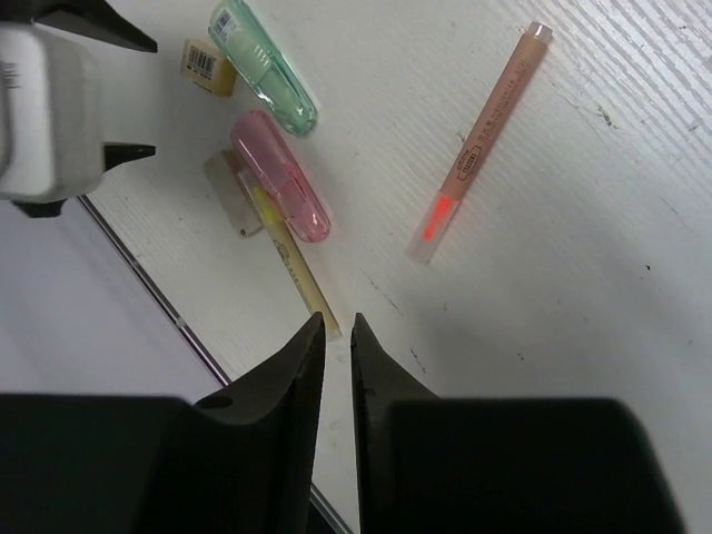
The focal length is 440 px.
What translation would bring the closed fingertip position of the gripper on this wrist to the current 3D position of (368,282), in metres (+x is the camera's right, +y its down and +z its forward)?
(0.014, -0.012, 0.108)

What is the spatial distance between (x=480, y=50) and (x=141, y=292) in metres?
0.309

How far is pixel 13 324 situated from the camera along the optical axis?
0.488 m

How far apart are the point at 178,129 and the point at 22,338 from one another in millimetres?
363

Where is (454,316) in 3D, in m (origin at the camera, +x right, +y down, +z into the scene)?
(0.053, 0.023, 0.237)

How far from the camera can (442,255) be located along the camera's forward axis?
23.1 cm

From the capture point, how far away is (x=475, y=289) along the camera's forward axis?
0.228m

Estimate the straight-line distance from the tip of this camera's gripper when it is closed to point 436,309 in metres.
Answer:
0.105

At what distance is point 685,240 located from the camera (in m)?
0.180

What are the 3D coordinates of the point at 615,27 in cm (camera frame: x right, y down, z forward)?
(10.4, -9.8, 17.2)

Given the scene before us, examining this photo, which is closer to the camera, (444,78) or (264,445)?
(264,445)

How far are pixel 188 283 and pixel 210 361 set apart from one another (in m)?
0.064

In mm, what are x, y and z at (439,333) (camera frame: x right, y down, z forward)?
(47, 33, 244)

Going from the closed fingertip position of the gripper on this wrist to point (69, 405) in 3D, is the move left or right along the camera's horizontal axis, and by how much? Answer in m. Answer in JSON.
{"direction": "left", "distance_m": 0.016}

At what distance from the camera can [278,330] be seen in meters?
0.302

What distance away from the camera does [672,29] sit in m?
0.165

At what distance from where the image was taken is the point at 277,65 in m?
0.238

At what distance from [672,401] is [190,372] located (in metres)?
0.325

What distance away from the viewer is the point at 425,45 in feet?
0.680

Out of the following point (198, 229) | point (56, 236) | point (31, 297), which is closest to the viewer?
point (198, 229)

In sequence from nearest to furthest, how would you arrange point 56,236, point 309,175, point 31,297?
1. point 309,175
2. point 56,236
3. point 31,297

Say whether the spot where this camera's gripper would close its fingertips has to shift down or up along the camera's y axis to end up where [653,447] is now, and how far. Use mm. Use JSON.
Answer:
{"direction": "down", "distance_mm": 67}

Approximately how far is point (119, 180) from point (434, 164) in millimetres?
255

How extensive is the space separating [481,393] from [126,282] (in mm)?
298

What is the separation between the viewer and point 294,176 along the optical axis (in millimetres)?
251

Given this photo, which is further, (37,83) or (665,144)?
(665,144)

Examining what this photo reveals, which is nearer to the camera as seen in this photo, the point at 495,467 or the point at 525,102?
the point at 495,467
